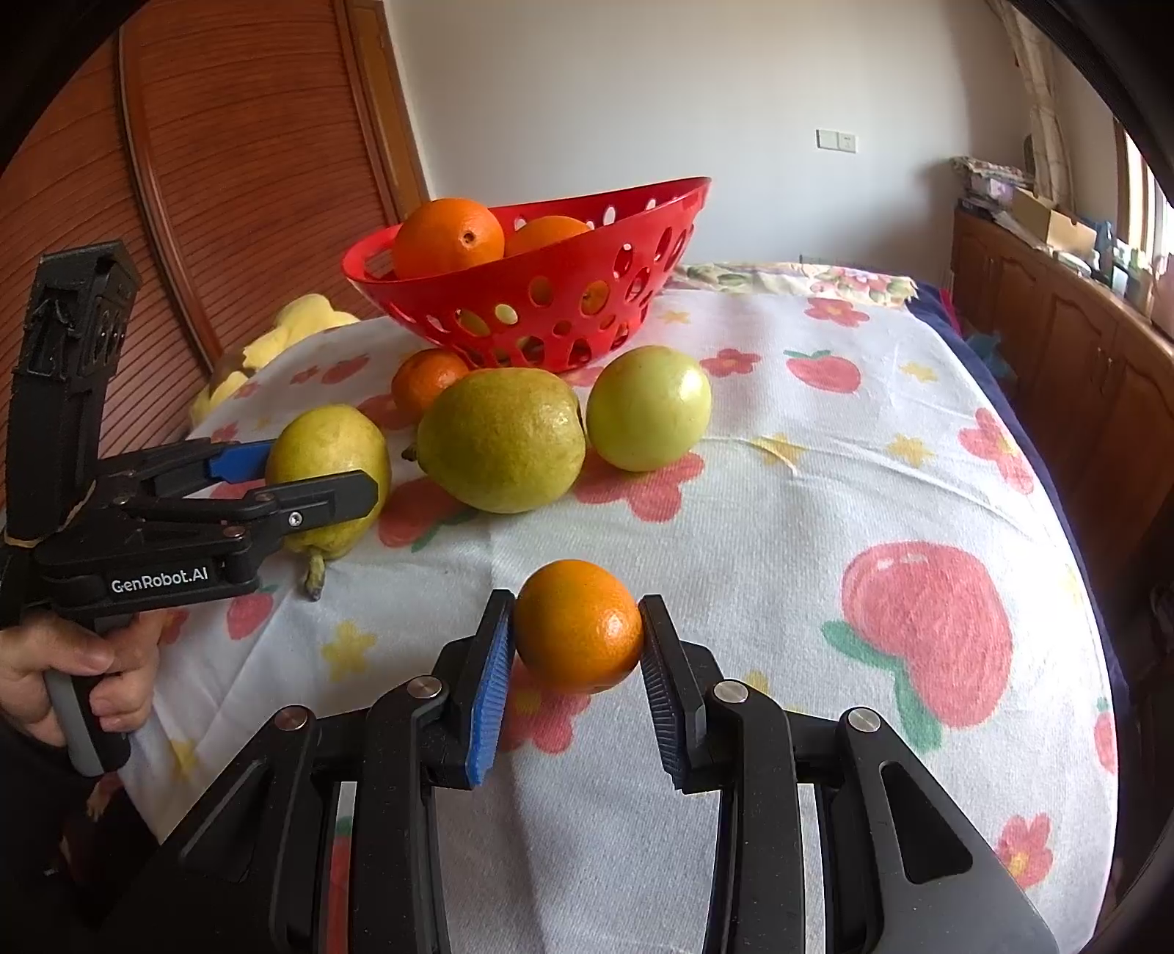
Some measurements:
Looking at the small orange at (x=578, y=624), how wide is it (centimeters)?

About 3.1 centimeters.

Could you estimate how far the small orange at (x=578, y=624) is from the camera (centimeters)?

About 9.9 centimeters.

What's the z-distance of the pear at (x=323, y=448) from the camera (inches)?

About 6.3 inches.

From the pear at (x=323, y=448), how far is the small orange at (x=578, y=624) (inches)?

About 5.0 inches.

